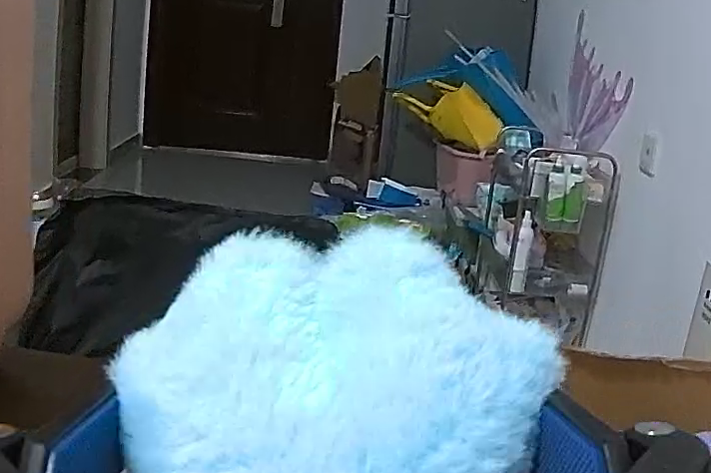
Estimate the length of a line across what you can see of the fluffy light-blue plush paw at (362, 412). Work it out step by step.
Physical span ≈ 7.5 cm
Edges: (121, 412), (538, 412)
Apparent span = 538 - 121 = 417 px
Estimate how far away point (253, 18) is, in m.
4.45
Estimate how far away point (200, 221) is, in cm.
113.0
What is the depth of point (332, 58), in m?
4.53
